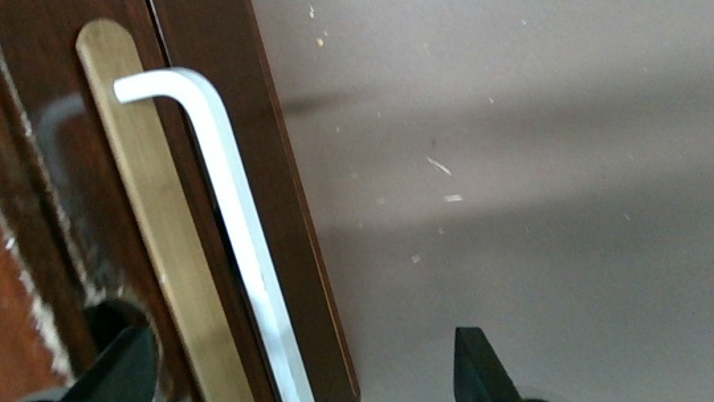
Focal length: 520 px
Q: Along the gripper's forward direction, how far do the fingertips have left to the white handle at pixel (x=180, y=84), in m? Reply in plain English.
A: To be level with the white handle at pixel (x=180, y=84), the gripper must still advance 0.011 m.
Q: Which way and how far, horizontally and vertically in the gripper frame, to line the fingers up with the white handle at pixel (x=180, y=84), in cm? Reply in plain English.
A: To line the gripper up with the white handle at pixel (x=180, y=84) in its own frame, it should move 4.1 cm to the left and 8.4 cm up.
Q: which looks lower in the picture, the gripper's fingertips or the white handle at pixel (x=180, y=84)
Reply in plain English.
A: In the picture, the gripper's fingertips appear lower than the white handle at pixel (x=180, y=84).
